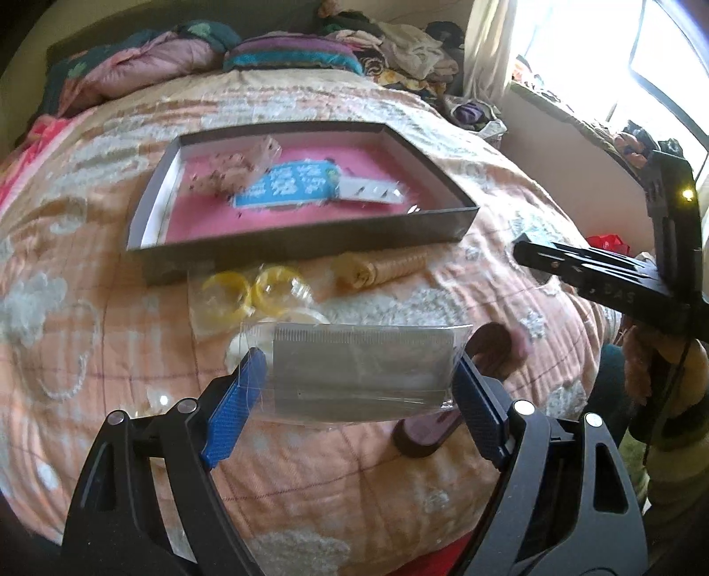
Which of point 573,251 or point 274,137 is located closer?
point 573,251

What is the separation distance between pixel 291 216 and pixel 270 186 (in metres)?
0.054

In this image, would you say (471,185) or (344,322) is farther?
(471,185)

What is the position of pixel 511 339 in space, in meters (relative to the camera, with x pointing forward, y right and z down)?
(0.168, 0.112, 0.040)

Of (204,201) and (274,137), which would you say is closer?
(204,201)

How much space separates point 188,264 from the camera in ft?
0.542

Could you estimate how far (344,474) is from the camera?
0.419 ft

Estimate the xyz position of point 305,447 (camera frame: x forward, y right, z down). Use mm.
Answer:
(133, -27, 94)

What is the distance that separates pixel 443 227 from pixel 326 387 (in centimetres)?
19.3

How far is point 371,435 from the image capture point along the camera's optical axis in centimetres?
14.4

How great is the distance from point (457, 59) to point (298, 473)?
7.072 ft

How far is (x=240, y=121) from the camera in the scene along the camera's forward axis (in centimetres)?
39.0

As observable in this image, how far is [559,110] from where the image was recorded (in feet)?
3.376

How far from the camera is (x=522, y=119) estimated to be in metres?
1.280

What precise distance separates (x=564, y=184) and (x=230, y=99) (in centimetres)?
172.5

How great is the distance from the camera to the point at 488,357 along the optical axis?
0.565 ft

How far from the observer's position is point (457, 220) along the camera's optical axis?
9.37 inches
